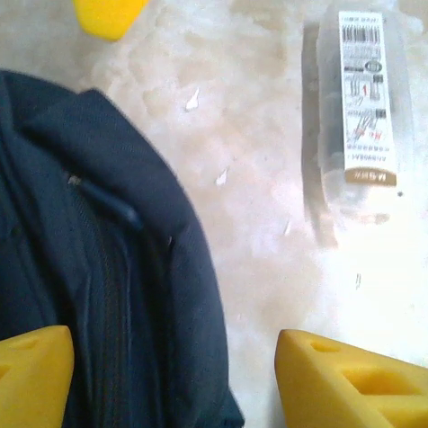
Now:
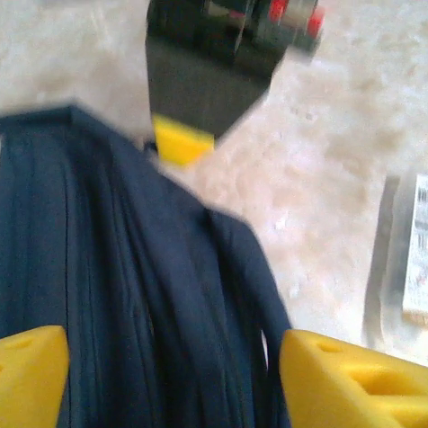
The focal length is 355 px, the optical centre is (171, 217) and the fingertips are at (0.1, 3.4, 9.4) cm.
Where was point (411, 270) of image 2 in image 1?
[348, 123]
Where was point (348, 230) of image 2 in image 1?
[271, 95]
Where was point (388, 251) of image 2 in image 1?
[319, 109]
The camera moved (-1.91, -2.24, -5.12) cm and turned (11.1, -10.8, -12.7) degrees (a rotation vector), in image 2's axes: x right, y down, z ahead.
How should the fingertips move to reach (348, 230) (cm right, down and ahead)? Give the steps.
Same point in image 1: (271, 95)
Lens distortion: small
Without the rotation = (271, 95) rotated by (-11.1, 10.8, 12.7) degrees = (360, 194)
Parallax in y = 194 - 230 = -36 px
Pixels from centre = 194 - 217 = -23 px
Depth = (focal length * move down - pixels from centre * move ahead) / parallax = (355 * (-2.24) - (-23) * (-5.12)) / (-36) = (-795.2 - 117.76) / (-36) = -912.96 / (-36) = 25.4 cm
Right of the camera = (x - centre x) * depth / focal length = (348 - 171) * 25.4 / 355 = 12.7 cm
Down from the camera = (y - centre y) * depth / focal length = (230 - 217) * 25.4 / 355 = 0.9 cm
From the fingertips = (right, down, depth) - fingertips = (12.7, 0.9, 25.4) - (0.1, 3.4, 9.4) = (12.6, -2.5, 16.0) cm
Between the fingers? no
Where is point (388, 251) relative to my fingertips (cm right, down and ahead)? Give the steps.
Same point in image 1: (319, 109)
Lens distortion: small
Without the rotation = (319, 109) rotated by (-11.1, 10.8, 12.7) degrees = (413, 218)
Parallax in y = 218 - 251 = -33 px
Pixels from centre = 218 - 217 = 1 px
Depth = (focal length * move down - pixels from centre * move ahead) / parallax = (355 * (-2.24) - 1 * (-5.12)) / (-33) = (-795.2 - (-5.12)) / (-33) = -790.08 / (-33) = 23.9 cm
Right of the camera ≈ 14.8 cm
Down from the camera ≈ 2.3 cm
From the fingertips = (right, down, depth) - fingertips = (14.8, 2.3, 23.9) - (0.1, 3.4, 9.4) = (14.7, -1.1, 14.5) cm
Between the fingers? no
